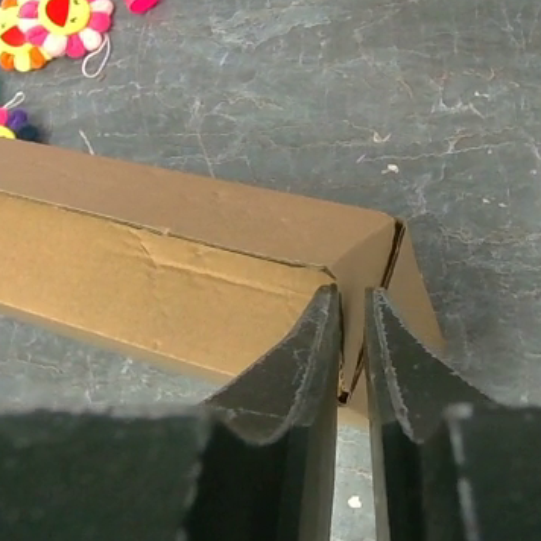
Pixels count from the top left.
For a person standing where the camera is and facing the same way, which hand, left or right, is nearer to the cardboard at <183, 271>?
Left.
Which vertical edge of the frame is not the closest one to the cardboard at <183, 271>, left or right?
Right.
